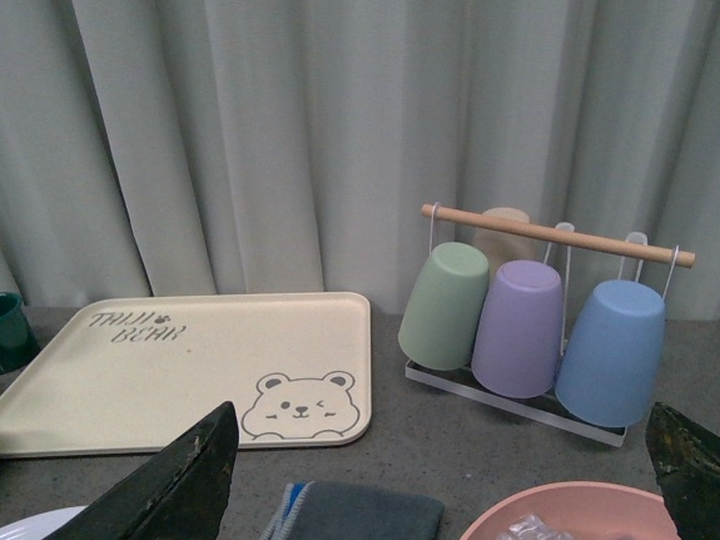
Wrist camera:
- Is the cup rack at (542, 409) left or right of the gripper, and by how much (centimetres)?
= right 13.7
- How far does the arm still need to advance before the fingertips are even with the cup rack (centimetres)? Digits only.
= 29.0
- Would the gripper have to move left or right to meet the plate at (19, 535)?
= left
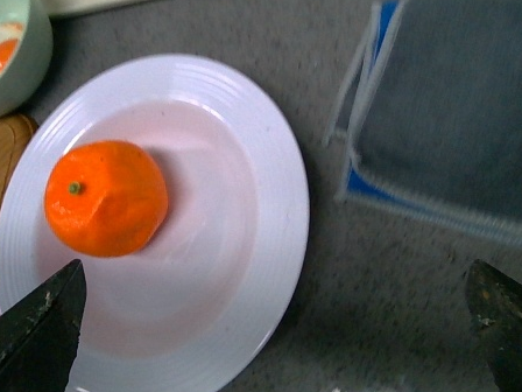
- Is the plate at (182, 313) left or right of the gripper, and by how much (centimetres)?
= left 3.5
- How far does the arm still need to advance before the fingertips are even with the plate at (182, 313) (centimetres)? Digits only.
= 11.5
